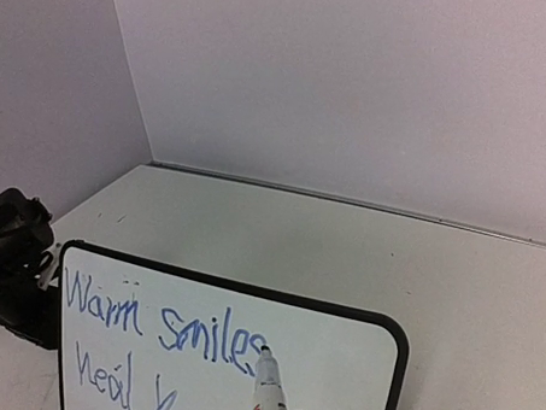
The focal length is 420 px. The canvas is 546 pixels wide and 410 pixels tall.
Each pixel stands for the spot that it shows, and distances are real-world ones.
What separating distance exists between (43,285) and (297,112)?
1.622ft

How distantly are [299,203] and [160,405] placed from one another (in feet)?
1.58

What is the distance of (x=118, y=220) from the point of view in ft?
2.46

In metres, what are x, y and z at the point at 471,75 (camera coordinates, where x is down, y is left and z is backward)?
(-0.183, -0.274, -0.515)

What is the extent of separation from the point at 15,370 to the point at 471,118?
722 mm

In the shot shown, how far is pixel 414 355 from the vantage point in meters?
0.41

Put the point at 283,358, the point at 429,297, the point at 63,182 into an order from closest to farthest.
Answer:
the point at 283,358 < the point at 429,297 < the point at 63,182

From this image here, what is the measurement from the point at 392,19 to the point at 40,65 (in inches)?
25.62

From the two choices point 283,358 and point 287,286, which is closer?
point 283,358

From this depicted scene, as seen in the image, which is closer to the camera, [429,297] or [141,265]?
[141,265]

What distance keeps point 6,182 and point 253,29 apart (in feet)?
1.79

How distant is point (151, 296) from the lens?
279 mm

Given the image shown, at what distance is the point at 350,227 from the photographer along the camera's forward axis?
24.94 inches

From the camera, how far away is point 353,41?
59.0 cm

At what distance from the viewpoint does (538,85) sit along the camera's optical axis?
0.46 metres

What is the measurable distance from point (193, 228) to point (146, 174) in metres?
0.29

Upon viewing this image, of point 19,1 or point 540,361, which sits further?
point 19,1

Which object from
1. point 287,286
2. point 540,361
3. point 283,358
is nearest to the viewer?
point 283,358

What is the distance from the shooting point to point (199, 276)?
26.4cm

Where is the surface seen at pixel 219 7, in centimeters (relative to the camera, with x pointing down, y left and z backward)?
(-35.5, 9.3, -68.7)

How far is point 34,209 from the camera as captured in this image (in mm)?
377

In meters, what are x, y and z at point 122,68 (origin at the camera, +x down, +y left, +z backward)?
(-0.320, 0.345, -0.884)

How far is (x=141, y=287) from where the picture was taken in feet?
0.93
